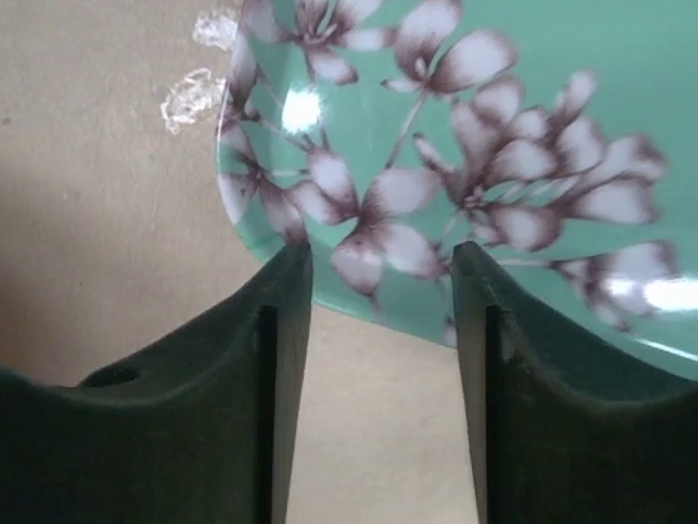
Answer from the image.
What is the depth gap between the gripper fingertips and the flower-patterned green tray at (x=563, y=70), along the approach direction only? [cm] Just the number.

5.4

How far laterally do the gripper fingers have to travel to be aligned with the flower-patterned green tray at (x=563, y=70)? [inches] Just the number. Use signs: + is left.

-1.9

